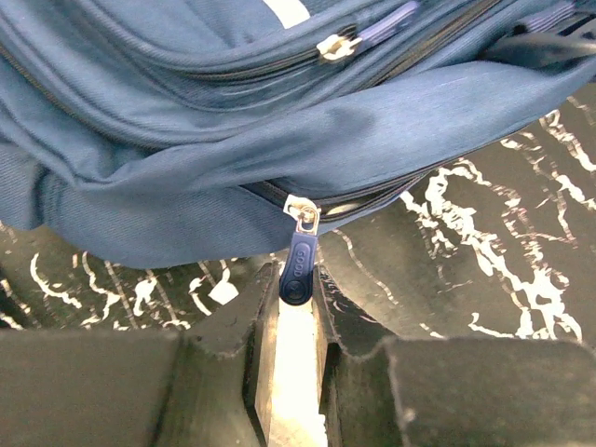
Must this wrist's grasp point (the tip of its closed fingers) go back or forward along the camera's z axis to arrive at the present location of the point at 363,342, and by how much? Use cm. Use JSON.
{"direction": "back", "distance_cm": 7.6}

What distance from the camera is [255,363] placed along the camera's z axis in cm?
7.9

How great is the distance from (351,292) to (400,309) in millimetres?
38

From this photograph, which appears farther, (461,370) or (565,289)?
(565,289)

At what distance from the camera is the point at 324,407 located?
9.7 cm

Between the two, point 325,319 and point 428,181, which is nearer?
point 325,319

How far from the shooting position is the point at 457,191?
0.281m

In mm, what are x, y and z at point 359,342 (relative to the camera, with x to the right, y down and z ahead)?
(12, 23, 73)

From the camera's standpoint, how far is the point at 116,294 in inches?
8.44

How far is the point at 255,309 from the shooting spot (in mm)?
95

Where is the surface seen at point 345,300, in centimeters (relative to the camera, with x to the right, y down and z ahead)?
(1.3, 2.1, 10.4)

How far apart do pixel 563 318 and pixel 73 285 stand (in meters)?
0.346

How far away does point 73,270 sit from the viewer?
21.2 cm

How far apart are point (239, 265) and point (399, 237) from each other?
116 mm

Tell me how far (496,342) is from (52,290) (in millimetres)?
238

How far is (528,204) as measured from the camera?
29.3cm

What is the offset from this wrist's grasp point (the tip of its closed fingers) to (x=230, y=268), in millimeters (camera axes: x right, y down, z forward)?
(-42, 7, 83)

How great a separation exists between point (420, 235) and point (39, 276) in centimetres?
24.7

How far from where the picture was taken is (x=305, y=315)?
237 millimetres

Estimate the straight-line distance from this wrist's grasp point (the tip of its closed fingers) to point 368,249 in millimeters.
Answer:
117

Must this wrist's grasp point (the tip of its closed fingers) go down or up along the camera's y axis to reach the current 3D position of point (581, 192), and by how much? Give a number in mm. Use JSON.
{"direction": "up", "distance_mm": 49}

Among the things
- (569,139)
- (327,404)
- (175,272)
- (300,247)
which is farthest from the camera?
(569,139)

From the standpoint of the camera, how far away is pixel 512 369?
0.033 m

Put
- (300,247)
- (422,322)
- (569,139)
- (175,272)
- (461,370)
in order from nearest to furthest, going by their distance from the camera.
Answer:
(461,370) < (300,247) < (175,272) < (422,322) < (569,139)

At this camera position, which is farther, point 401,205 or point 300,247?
point 401,205

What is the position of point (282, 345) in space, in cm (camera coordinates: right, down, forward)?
(-1.1, 7.5, 23.0)

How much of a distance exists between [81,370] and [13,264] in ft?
0.743
